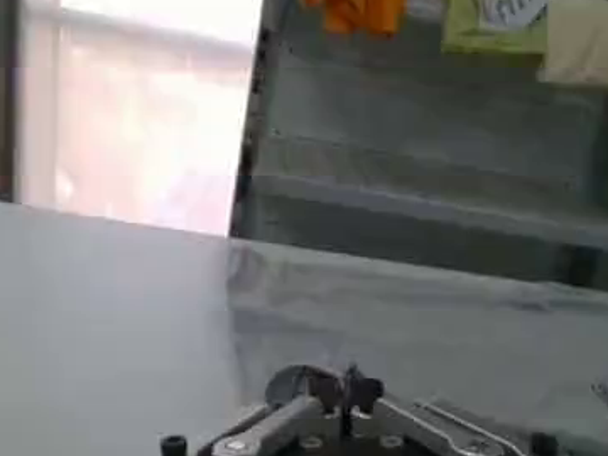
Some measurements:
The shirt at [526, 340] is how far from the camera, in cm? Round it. 44 cm.
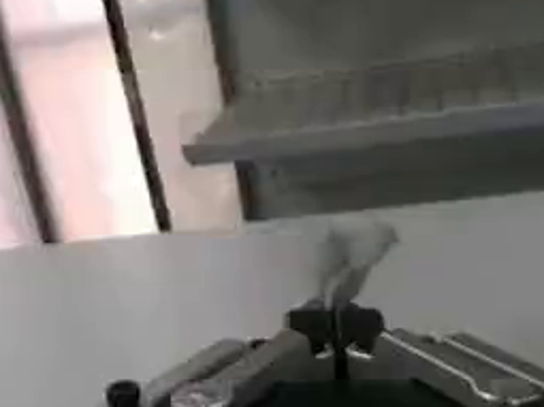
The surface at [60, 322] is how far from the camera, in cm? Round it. 49 cm.
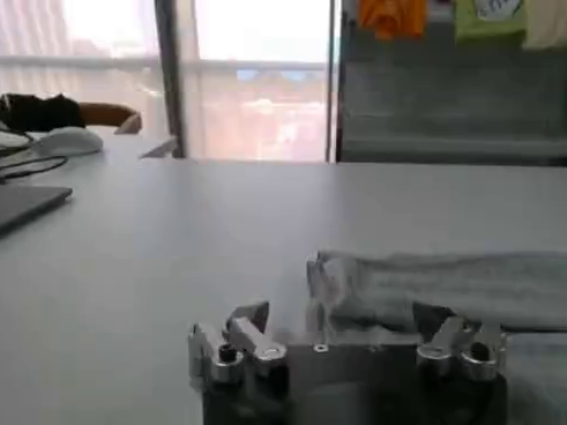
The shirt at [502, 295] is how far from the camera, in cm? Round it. 26 cm.
